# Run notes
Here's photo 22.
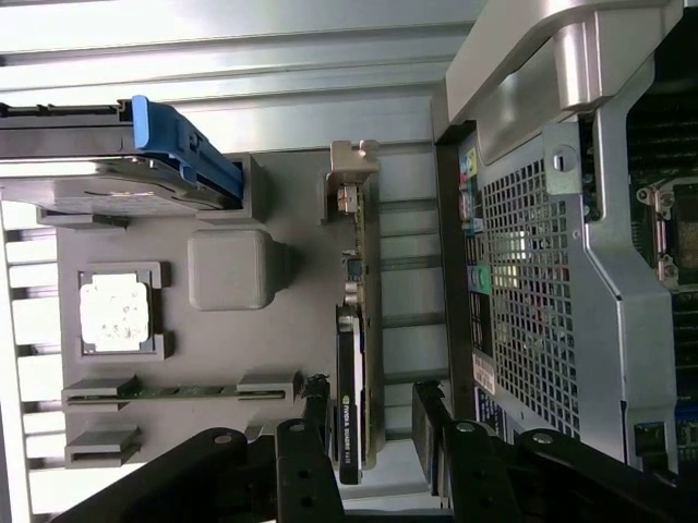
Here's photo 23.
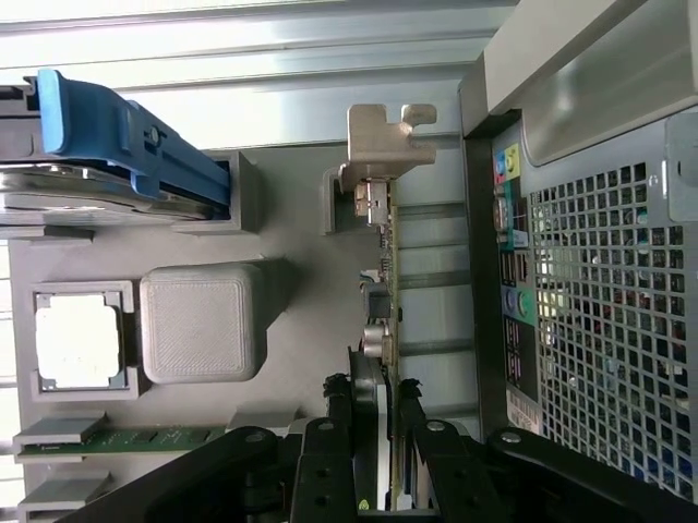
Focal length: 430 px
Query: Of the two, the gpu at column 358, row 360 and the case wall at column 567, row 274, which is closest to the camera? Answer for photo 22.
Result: The case wall
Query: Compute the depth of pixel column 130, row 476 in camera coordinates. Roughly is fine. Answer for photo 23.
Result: Roughly 25 cm
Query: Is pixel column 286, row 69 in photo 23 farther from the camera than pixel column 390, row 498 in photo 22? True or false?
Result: False
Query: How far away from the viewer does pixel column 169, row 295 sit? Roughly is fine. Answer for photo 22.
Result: Roughly 29 cm
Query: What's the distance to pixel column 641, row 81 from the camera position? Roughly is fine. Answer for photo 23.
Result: Roughly 12 cm
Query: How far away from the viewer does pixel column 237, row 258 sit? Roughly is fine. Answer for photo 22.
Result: Roughly 15 cm
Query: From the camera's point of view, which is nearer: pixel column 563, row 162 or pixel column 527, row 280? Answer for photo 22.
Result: Pixel column 563, row 162
